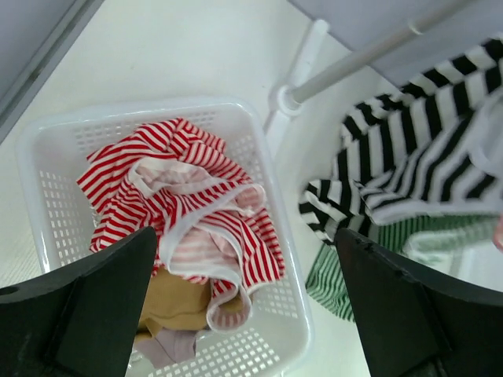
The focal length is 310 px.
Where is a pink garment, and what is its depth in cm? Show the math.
Location: (174, 347)
Edges: (143, 354), (195, 338)
Apparent size = sqrt((195 - 143)**2 + (354 - 338)**2) = 54 px
Physical size ~ 6.7 cm
Depth = focal length * physical size / apparent size = 310 * 6.7 / 54 = 38.5 cm
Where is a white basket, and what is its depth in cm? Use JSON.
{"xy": [55, 144], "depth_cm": 31.5}
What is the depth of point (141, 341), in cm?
37.6
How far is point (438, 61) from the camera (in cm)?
57.2
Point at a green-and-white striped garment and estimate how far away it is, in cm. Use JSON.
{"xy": [325, 286], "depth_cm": 51.9}
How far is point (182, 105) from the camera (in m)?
0.355
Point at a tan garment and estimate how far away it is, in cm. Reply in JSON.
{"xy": [175, 304], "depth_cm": 33.1}
